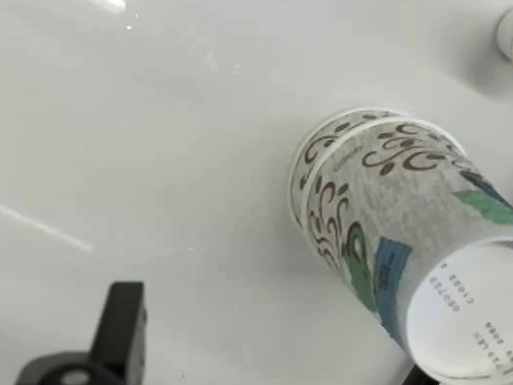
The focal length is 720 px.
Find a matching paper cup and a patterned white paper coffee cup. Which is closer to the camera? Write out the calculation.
Matching paper cup: pixel (311, 160), depth ≈ 36.2 cm
Patterned white paper coffee cup: pixel (423, 216), depth ≈ 26.6 cm
Depths: 26.6 < 36.2
Answer: patterned white paper coffee cup
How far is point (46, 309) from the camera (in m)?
0.40
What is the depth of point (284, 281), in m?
0.40
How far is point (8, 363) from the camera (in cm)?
41.0
